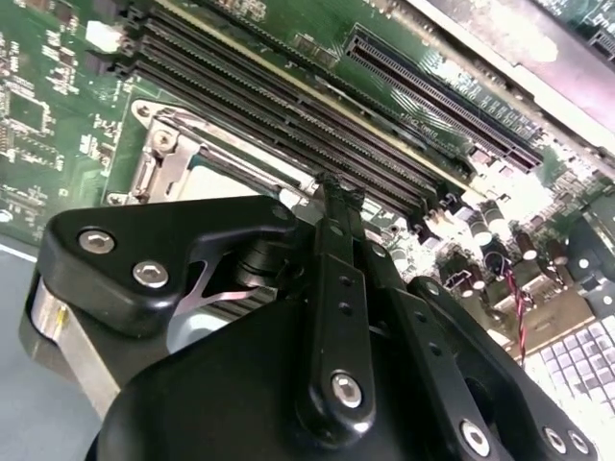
Say which is nearer to the lens: the point at <352, 350> or the point at <348, 281>. Format: JSON
Answer: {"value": "point at <352, 350>"}
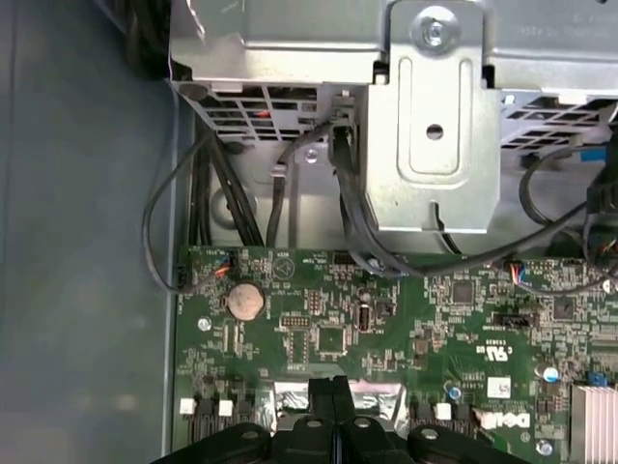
Say which is nearer to the lens: the point at <345, 444> or the point at <585, 18>. Format: JSON
Answer: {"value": "point at <345, 444>"}
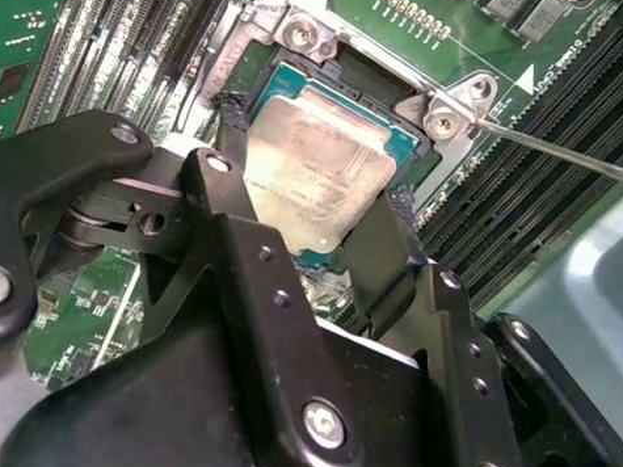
Say which is nearer to the lens: the point at <205, 266> or the point at <314, 386>. Format: JSON
Answer: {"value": "point at <314, 386>"}
